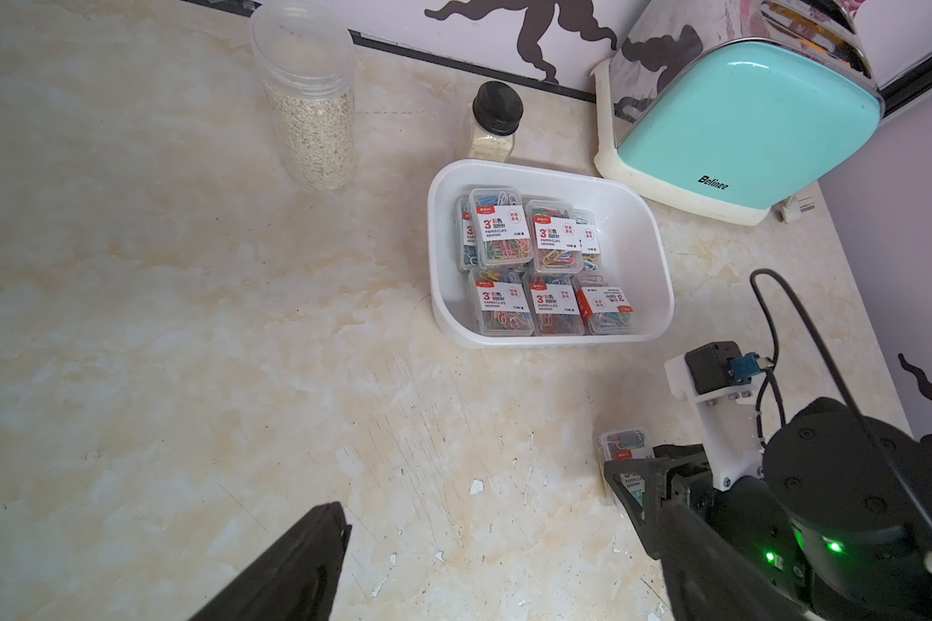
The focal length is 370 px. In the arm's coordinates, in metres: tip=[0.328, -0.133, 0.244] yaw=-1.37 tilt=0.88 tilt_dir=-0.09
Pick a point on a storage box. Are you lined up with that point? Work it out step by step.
Storage box: pixel (659, 270)
Where the gripper would land if lowered vertically: (402, 489)
Offset right in the picture ≈ 0.240 m
Offset up in the picture ≈ 0.193 m
Picture right, in the arm's axes = (cos(yaw), sin(yaw)) = (cos(-1.37), sin(-1.37)) = (0.199, -0.980)
Picture up, in the arm's axes = (-sin(yaw), cos(yaw)) = (0.980, 0.199)
Move = offset right · picture right + offset up · picture up = 0.240 · (0.199, -0.980) + 0.193 · (0.980, 0.199) = (0.237, -0.197) m
New position = tip + move = (0.328, -0.133) + (0.237, -0.197) = (0.565, -0.330) m
Length of the move = √(0.237² + (-0.197)²) = 0.308 m
Lined up (within 0.02 m)? 0.308 ≥ 0.02, so no
